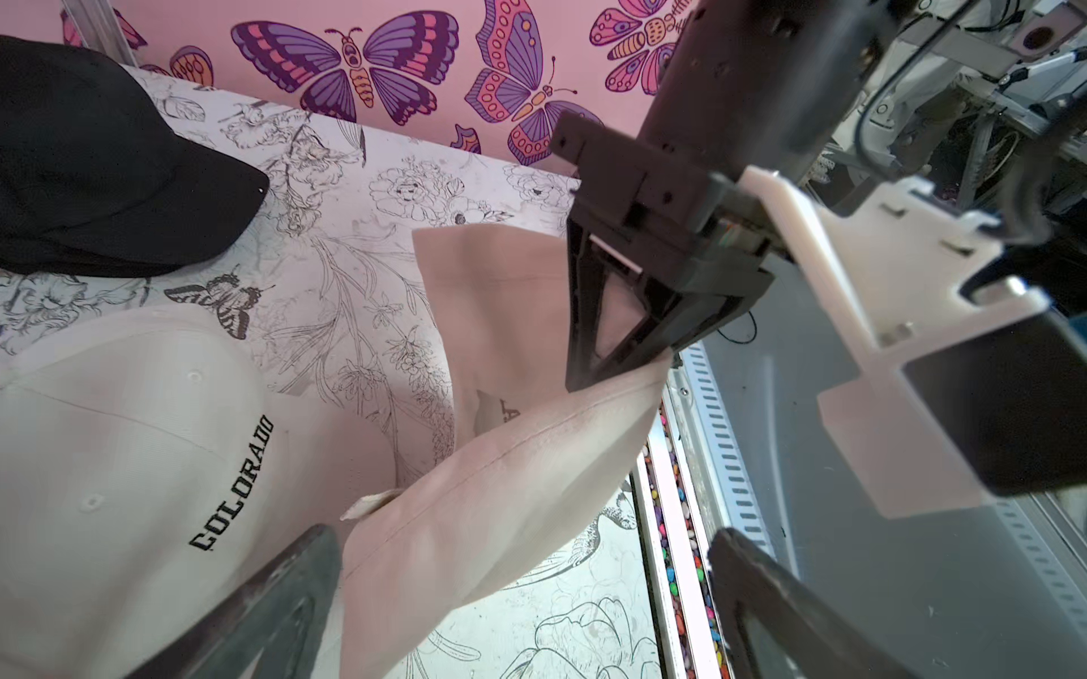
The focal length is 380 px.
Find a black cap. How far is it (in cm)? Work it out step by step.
Pixel: (119, 199)
Edge pixels: (134, 80), (134, 276)
Apparent size = 276 - 80 = 196 px
Real size ~ 17.3 cm
Depth = focal length * real size / apparent size = 380 * 17.3 / 196 = 33.5 cm
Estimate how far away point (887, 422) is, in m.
0.088
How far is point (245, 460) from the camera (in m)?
0.238
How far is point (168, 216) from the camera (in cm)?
36.4
